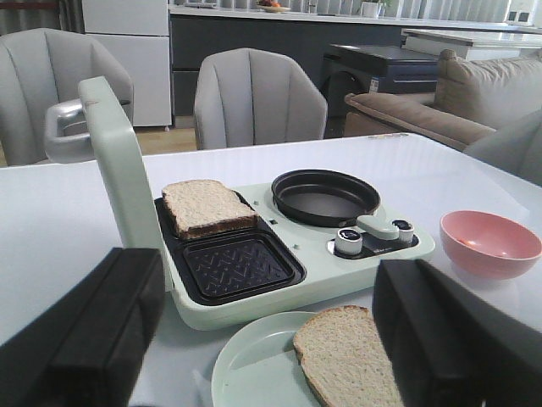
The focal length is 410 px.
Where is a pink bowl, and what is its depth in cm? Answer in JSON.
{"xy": [488, 245], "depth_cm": 63.8}
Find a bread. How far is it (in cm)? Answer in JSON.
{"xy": [201, 207], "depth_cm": 57.1}
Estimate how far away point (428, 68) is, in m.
2.177
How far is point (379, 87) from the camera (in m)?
2.146
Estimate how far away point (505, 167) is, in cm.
104.8
